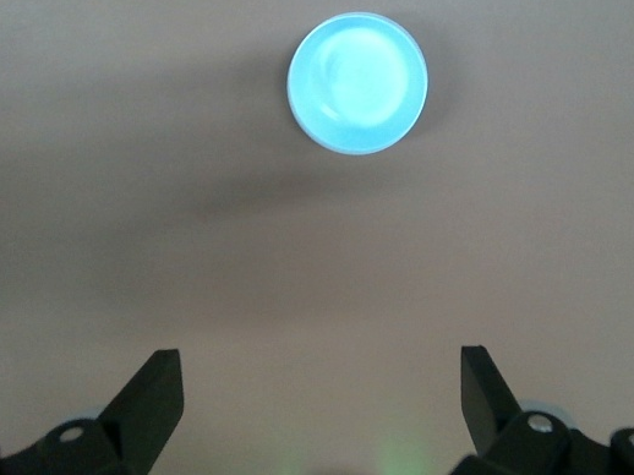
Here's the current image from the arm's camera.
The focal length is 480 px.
> If the jaws kept going straight ahead, would they pass within 2 inches of the blue bowl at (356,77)?
no
> How far into the scene is the blue bowl, counting from the camera?
Estimated at 17.2 inches.
